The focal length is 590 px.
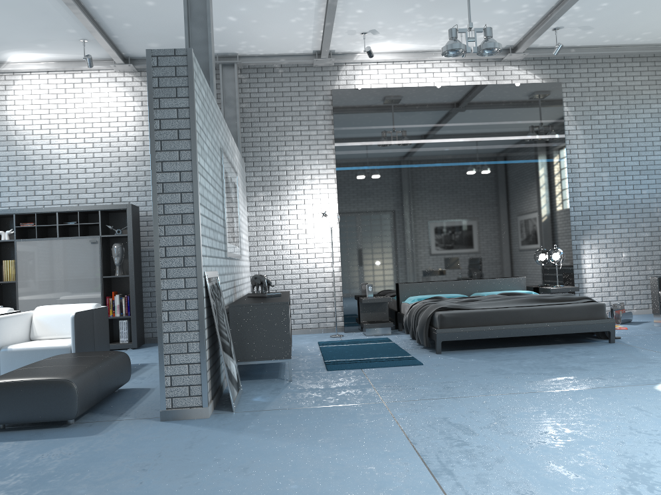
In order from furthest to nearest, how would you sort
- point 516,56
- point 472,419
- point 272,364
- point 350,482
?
1. point 516,56
2. point 272,364
3. point 472,419
4. point 350,482

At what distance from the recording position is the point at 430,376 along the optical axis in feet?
16.2

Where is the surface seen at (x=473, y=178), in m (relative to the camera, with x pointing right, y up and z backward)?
(2.07, 1.00, -8.55)

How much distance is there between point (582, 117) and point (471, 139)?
1.80 meters

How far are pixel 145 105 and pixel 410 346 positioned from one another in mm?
5058

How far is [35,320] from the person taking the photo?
602 cm

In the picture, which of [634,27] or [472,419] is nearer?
[472,419]

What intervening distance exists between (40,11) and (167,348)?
4826 mm

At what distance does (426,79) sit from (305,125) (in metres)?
1.92

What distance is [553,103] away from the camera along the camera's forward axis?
8660 mm

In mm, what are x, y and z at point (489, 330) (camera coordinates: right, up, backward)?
(1648, -862, -6089)

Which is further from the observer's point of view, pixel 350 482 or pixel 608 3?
pixel 608 3

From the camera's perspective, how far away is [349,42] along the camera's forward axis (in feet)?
26.4

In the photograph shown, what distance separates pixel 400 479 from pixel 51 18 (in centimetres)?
661

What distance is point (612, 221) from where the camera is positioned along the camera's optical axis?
8.82 metres

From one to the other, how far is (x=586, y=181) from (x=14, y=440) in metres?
8.06

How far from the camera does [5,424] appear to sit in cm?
403

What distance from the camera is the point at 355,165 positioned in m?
8.44

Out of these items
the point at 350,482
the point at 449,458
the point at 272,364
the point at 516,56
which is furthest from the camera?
the point at 516,56

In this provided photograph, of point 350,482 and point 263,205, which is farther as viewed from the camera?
point 263,205

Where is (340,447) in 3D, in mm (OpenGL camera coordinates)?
(53, -1070, -3151)

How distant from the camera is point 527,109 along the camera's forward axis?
28.3 feet

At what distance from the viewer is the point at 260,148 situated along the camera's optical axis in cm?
851
